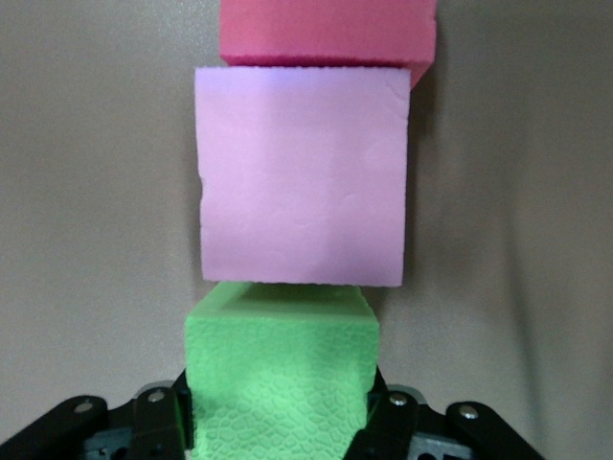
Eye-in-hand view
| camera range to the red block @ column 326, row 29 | 9.9 centimeters |
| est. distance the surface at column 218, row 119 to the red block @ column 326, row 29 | 3.8 centimeters |
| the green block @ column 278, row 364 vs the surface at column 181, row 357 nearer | the green block @ column 278, row 364 |
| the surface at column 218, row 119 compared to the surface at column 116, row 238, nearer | the surface at column 218, row 119 |
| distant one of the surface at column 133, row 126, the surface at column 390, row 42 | the surface at column 133, row 126 |
